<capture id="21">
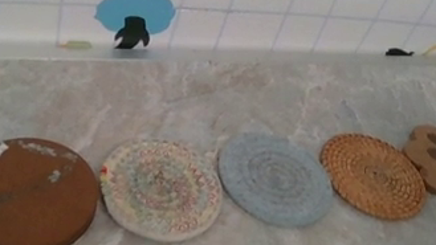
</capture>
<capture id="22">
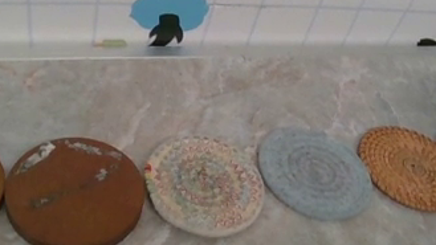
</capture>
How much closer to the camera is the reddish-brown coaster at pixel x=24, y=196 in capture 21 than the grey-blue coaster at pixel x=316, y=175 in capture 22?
0.082 meters.
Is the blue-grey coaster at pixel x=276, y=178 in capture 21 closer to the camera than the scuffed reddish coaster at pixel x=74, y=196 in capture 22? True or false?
False.
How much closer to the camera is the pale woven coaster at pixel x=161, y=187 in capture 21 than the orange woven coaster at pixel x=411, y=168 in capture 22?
0.072 meters.
